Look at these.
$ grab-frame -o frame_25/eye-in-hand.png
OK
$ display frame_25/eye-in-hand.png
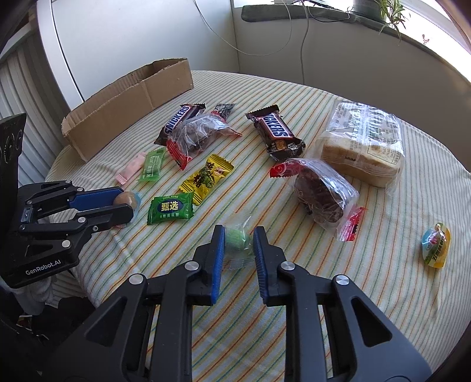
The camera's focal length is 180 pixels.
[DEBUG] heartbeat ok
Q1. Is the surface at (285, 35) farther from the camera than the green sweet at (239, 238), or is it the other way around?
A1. the surface at (285, 35)

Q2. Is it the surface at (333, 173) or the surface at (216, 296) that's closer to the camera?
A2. the surface at (216, 296)

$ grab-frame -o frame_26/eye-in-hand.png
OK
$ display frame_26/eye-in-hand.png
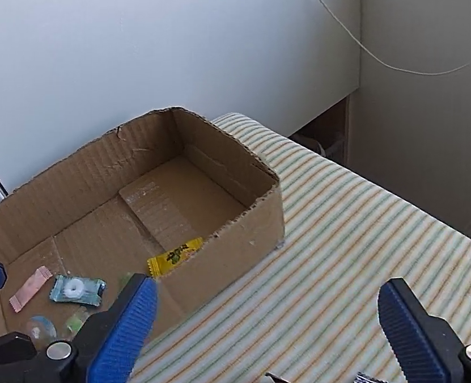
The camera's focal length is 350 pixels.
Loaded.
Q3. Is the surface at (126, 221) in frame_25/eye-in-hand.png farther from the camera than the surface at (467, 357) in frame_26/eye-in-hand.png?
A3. yes

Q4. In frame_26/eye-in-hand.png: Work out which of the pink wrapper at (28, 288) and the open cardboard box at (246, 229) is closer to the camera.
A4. the open cardboard box

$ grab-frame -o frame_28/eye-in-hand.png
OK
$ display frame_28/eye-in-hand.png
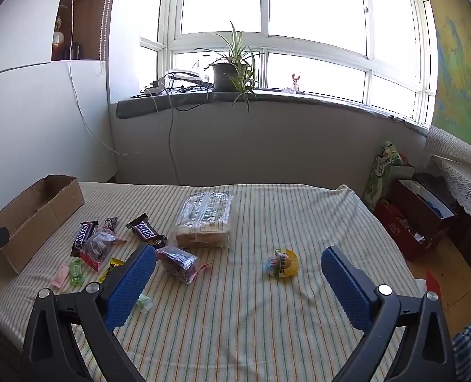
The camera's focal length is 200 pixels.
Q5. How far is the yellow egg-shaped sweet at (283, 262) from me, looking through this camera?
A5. 238 millimetres

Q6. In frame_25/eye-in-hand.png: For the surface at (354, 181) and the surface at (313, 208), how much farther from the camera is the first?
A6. 26 millimetres

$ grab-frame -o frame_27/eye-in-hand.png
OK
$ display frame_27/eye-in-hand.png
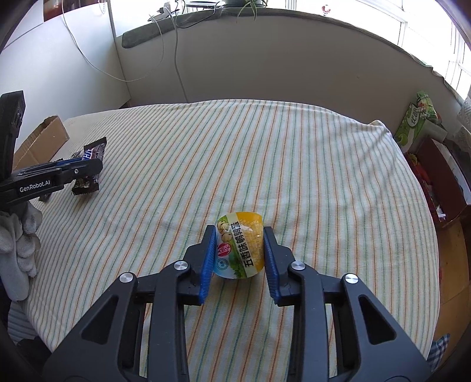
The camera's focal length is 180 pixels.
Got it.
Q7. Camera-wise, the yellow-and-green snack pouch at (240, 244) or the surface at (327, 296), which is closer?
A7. the surface at (327, 296)

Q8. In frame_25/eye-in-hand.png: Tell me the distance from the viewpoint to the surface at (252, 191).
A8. 152 millimetres

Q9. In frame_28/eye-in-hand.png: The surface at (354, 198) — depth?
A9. 379 millimetres

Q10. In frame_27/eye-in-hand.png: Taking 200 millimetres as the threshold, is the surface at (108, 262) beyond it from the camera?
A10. no

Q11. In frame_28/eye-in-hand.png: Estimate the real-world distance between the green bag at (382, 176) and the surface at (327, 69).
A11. 1006 millimetres

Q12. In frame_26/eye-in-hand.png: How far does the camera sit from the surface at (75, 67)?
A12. 298 millimetres

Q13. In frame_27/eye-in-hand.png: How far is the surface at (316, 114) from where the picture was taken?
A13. 226 millimetres

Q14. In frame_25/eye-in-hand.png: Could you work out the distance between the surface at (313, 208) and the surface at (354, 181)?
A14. 66 millimetres

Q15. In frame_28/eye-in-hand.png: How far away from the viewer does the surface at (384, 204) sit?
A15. 691 millimetres

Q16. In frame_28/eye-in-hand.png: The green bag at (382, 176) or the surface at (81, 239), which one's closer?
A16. the surface at (81, 239)

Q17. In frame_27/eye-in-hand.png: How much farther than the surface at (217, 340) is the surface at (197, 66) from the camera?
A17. 423 millimetres

